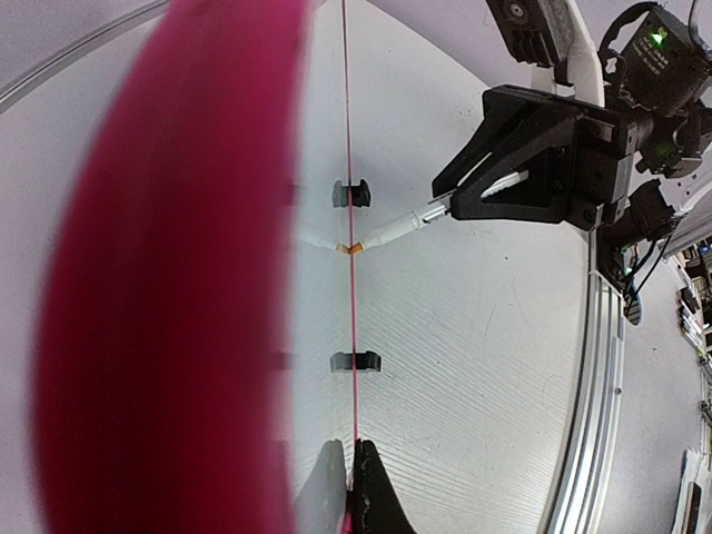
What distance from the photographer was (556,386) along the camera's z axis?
0.380 metres

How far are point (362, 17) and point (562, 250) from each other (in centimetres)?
48.9

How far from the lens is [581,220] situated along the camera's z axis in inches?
7.35

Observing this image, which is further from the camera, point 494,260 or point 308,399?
point 494,260

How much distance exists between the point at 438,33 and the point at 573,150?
556 millimetres

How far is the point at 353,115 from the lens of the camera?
0.422 meters

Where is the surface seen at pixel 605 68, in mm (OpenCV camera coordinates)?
(183, -135, 200)

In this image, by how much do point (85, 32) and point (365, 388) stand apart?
0.503m

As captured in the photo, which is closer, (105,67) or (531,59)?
(531,59)

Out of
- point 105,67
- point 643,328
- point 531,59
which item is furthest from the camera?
point 643,328

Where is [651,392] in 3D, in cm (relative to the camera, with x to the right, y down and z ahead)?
(49.6, 21.5, 45.2)

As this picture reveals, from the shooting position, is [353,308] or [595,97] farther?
[353,308]

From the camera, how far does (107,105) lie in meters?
0.301

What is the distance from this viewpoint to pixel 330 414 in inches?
10.79

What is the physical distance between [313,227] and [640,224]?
0.516 meters

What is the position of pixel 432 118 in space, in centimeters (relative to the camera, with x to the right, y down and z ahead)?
(11.6, -19.3, 48.3)

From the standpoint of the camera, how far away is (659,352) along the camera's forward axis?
0.508 metres

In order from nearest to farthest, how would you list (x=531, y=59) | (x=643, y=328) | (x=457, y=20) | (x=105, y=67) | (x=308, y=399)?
(x=531, y=59) → (x=308, y=399) → (x=105, y=67) → (x=643, y=328) → (x=457, y=20)

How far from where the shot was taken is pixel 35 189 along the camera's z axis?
0.796 ft

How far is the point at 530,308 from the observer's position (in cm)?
41.2

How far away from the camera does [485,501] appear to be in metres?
0.289

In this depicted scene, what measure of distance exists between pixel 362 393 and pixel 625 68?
310 mm

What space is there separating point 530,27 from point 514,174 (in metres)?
0.081
